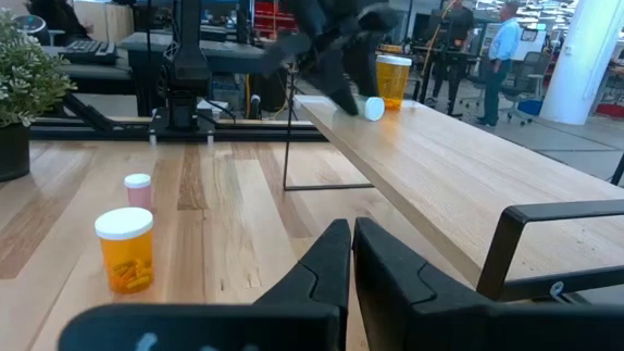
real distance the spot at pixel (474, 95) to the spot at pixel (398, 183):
444.5 cm
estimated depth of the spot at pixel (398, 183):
23.8 cm
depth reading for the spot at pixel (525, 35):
397.1 cm
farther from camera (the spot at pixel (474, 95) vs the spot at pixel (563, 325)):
the spot at pixel (474, 95)
